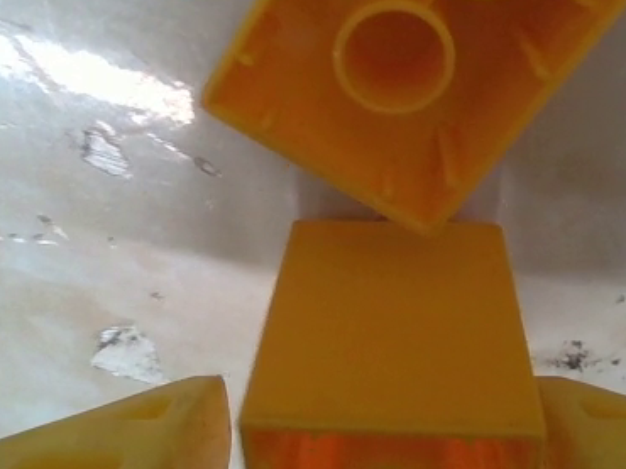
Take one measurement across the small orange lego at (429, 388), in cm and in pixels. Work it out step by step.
Actual size ≈ 3.2 cm
Opposite edges: (247, 388), (537, 388)
Size in the image = 537 - 247 = 290 px
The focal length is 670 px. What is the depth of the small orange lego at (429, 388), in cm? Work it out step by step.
Distance from the camera = focal length · actual size / size in the image = 670 · 3.2 / 290 = 7.4 cm
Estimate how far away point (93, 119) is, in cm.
10.0
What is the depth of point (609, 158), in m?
0.099
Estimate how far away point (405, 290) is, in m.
0.085
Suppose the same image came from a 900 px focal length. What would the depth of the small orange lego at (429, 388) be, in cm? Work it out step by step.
Distance from the camera = focal length · actual size / size in the image = 900 · 3.2 / 290 = 9.9 cm
